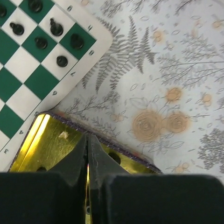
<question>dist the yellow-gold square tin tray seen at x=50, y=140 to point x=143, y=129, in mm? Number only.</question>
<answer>130</answer>
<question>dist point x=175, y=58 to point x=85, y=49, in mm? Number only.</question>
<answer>122</answer>
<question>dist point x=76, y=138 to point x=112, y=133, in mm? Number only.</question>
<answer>51</answer>
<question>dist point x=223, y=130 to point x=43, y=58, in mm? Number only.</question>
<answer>267</answer>
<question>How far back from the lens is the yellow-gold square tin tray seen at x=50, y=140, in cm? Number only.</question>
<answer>27.7</answer>
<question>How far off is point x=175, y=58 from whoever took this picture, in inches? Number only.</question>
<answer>11.1</answer>
